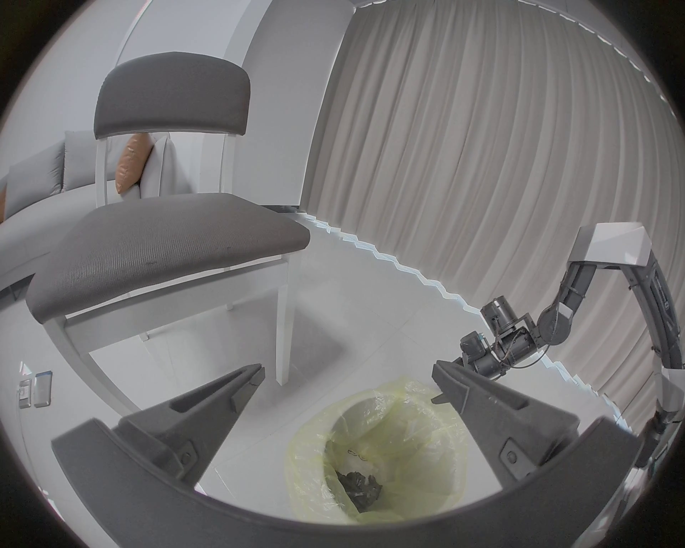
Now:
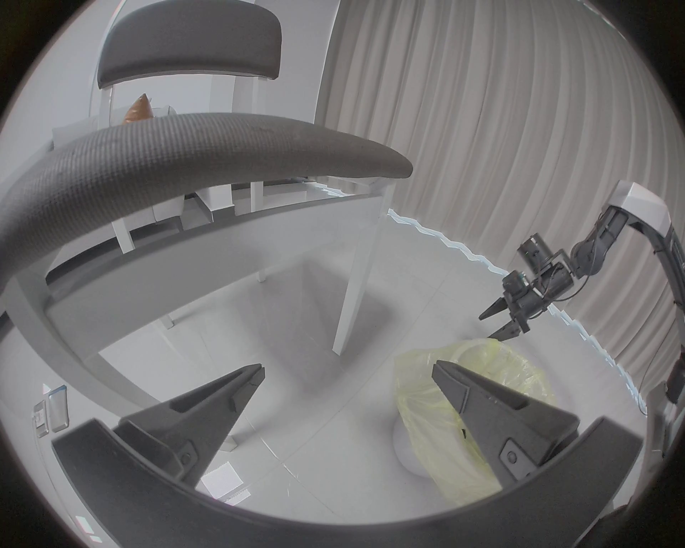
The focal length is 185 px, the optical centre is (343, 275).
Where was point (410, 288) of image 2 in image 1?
[369, 326]
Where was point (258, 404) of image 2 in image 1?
hidden
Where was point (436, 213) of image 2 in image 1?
[414, 251]
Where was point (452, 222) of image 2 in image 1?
[429, 260]
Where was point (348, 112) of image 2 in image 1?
[340, 149]
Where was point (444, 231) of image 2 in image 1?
[421, 269]
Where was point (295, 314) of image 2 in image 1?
[252, 343]
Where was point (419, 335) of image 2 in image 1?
[365, 374]
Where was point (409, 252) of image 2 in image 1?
[378, 289]
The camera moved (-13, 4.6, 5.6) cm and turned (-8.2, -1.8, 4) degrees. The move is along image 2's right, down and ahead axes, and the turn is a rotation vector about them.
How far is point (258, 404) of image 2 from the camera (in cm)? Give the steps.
In image 1: hidden, so can't triangulate
Depth ≈ 32.5 cm
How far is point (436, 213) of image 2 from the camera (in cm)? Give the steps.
In image 1: (414, 251)
Lens distortion: too large to triangulate
Depth ≈ 127.2 cm
